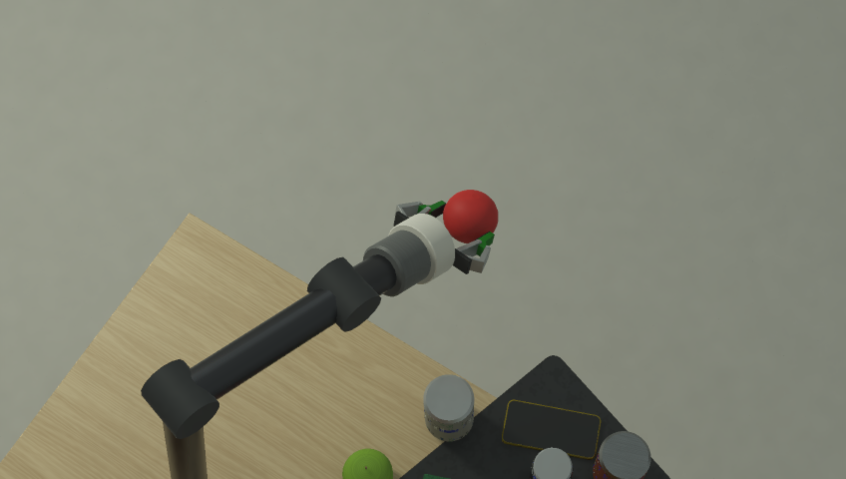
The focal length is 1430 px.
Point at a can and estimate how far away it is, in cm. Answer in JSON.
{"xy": [449, 407], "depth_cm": 206.0}
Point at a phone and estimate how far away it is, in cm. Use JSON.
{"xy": [551, 429], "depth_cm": 214.8}
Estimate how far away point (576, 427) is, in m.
2.148
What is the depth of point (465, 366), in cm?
297.1
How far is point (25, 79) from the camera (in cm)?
325.7
